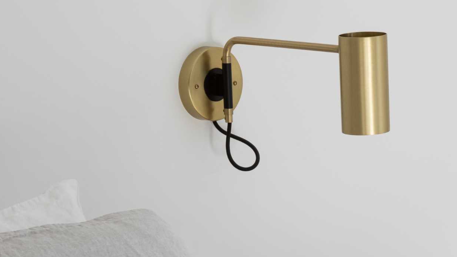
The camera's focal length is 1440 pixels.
> I'm curious how wide the round brass wall plate is. Use cm. No need to be exact. Write numbers in words.
Eleven centimetres.
> how far away is the brass wall sconce from the camera in this shot
Use cm. No need to be exact. Write numbers in words.
Two hundred fifty-one centimetres.
